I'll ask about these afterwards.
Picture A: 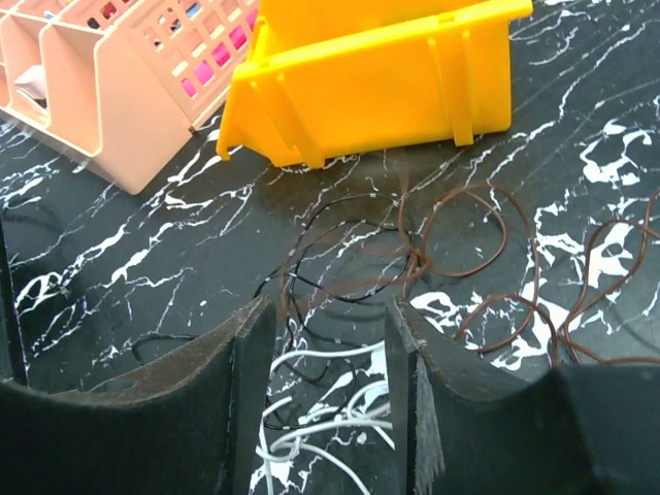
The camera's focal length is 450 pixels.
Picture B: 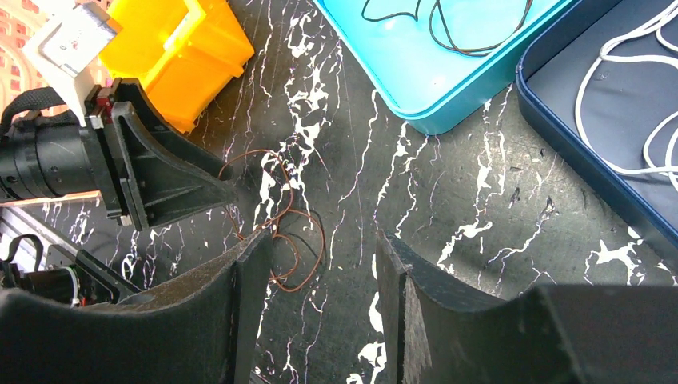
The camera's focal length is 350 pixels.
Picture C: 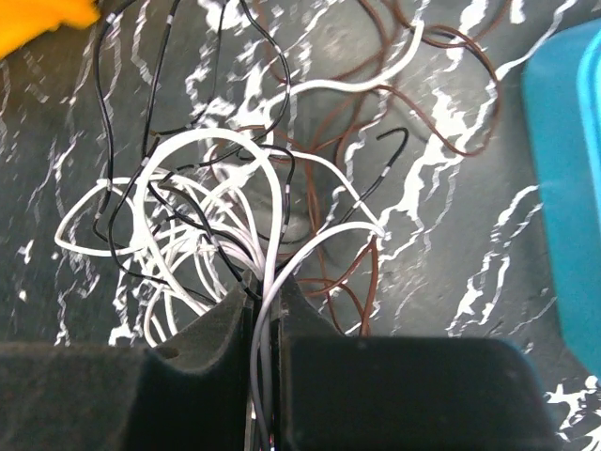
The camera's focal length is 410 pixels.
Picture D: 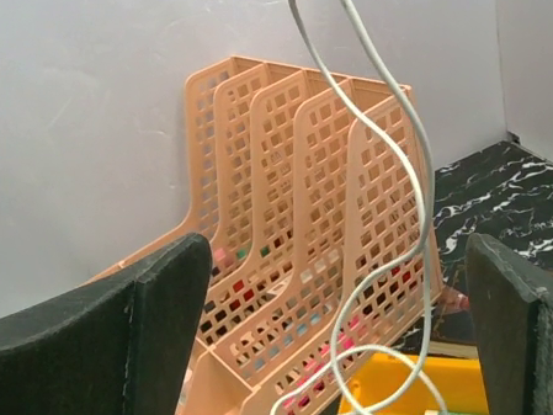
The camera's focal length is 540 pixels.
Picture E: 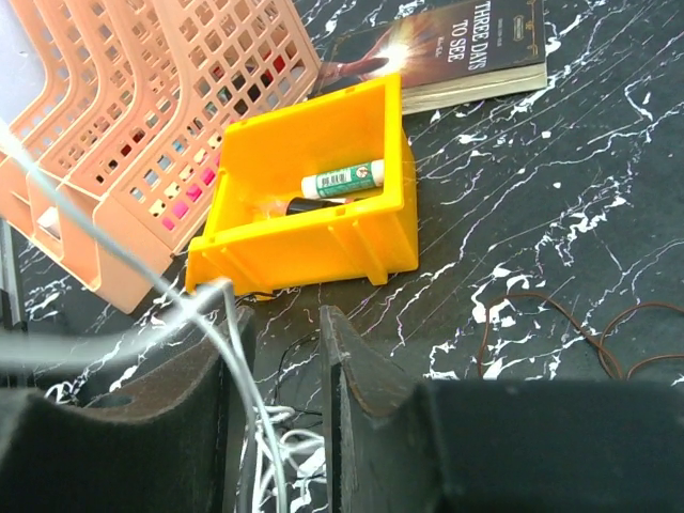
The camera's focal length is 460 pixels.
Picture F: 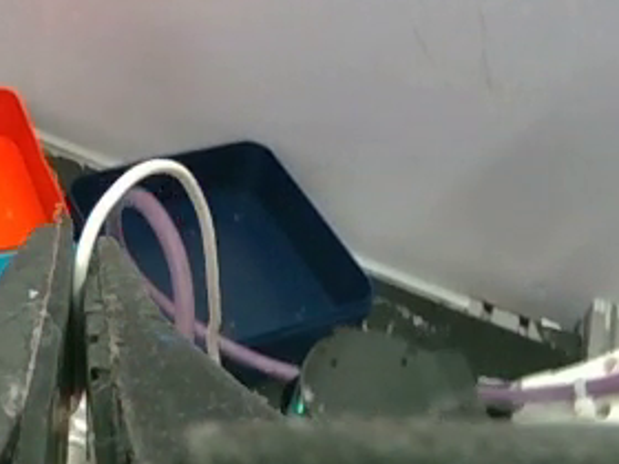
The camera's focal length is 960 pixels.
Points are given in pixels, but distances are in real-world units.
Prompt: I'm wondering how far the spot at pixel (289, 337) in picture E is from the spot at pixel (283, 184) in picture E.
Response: Approximately 140 millimeters.

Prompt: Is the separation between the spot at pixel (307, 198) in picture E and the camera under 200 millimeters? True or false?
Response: false

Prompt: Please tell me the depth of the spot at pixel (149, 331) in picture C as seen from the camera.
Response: About 269 millimeters from the camera.

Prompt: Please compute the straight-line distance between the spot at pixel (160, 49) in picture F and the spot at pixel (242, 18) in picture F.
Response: I get 83 millimeters.

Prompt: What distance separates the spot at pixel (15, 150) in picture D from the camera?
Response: About 720 millimeters from the camera.

